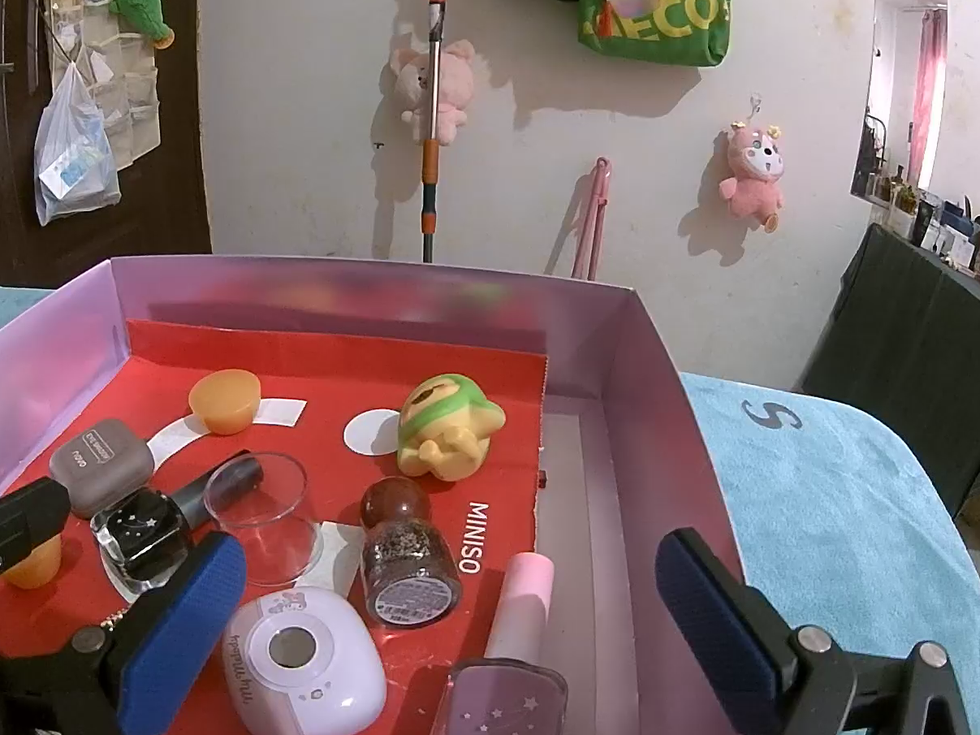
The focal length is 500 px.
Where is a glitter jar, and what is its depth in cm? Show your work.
Position in the image: (408, 570)
Edges: (363, 581), (454, 563)
Size in pixels = sqrt((454 - 363)^2 + (581 - 563)^2) = 93 px
Actual size ≈ 2.8 cm
Distance from the camera = focal length * actual size / size in pixels = 500 * 2.8 / 93 = 15.1 cm
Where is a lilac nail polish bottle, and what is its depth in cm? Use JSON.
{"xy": [498, 720], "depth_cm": 10.9}
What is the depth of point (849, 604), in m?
0.148
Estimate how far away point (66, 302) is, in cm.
22.2
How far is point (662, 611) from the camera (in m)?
0.136
